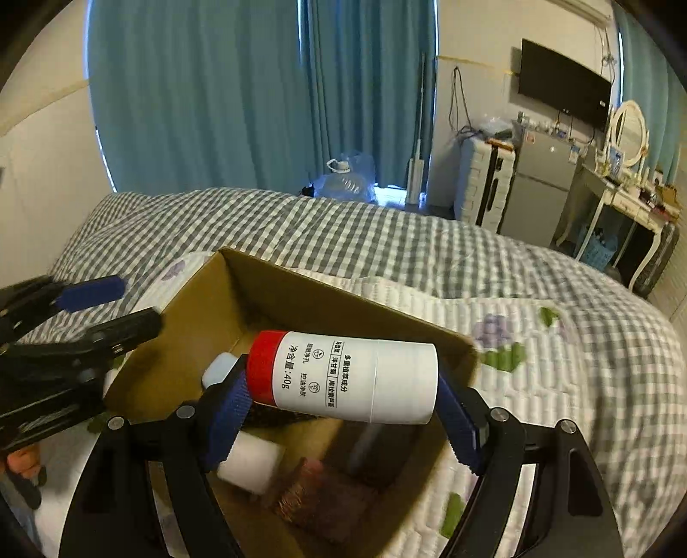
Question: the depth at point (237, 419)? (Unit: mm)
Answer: 81 mm, roughly.

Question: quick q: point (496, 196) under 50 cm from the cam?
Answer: No.

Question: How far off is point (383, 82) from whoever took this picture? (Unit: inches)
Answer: Looks like 56.8 in.

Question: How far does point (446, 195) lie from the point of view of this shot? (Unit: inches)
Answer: Point (446, 195) sits about 72.8 in away.

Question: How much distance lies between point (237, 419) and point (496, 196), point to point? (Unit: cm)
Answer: Looks like 165.9 cm.

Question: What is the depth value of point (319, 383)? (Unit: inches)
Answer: I'd estimate 3.6 in.

